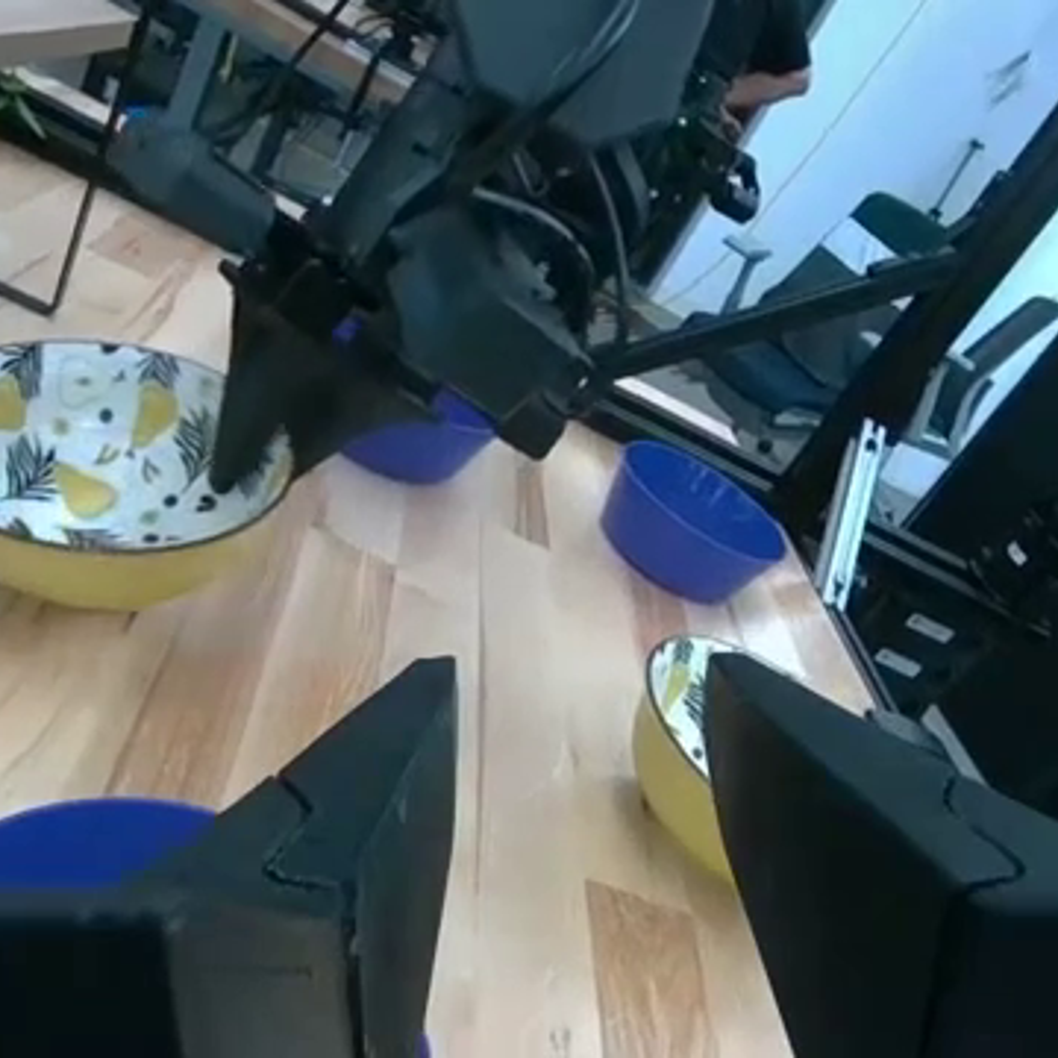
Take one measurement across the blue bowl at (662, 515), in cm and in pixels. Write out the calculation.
True size ≈ 10.1 cm
Opposite edges: (613, 490), (765, 566)
Size in the image = √((765 - 613)² + (566 - 490)²) = 170 px
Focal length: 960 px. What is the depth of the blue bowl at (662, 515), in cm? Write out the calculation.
Depth = focal length × true size / size in the image = 960 × 10.1 / 170 = 57.0 cm
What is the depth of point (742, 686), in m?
0.096
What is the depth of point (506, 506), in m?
0.560
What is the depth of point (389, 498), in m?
0.496
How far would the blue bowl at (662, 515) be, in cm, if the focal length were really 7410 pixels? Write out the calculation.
Depth = focal length × true size / size in the image = 7410 × 10.1 / 170 = 440.2 cm
